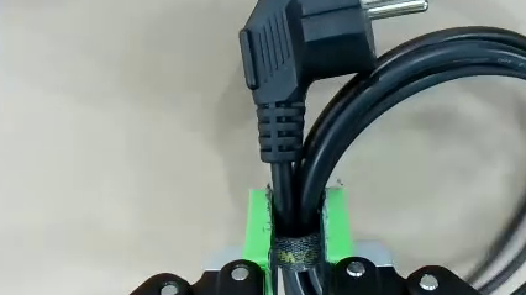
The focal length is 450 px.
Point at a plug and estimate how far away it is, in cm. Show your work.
Position in the image: (306, 32)
Opposite edges: (259, 0), (347, 75)
Apparent span = sqrt((347 - 259)^2 + (75 - 0)^2) = 116 px
True span ≈ 3.4 cm
Distance from the camera = focal length * true span / apparent span = 450 * 3.4 / 116 = 13.2 cm
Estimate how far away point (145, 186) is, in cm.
18.4
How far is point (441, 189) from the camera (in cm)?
20.0
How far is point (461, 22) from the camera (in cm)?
17.7
